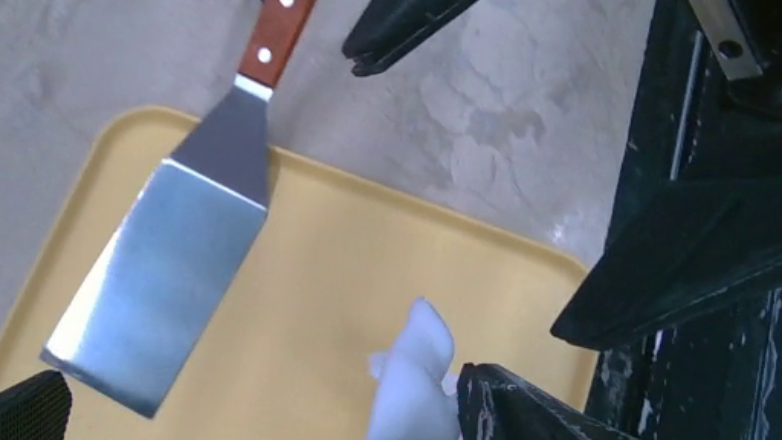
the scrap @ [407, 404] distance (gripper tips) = 3.1 cm
